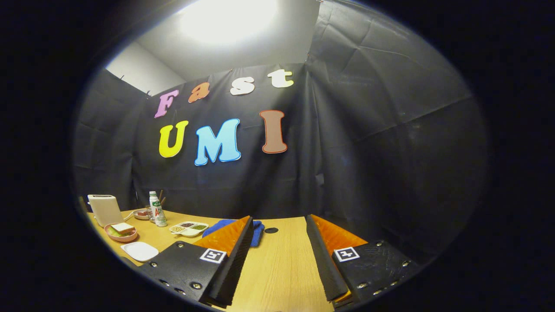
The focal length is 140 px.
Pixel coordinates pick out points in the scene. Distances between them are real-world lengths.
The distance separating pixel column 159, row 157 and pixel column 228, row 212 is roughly 30.1 inches.
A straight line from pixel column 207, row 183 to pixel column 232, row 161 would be 9.0 inches long.
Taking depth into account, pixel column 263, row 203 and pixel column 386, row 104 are 31.4 inches apart.
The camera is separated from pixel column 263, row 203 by 30.9 inches.
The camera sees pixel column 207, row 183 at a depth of 31.5 inches.
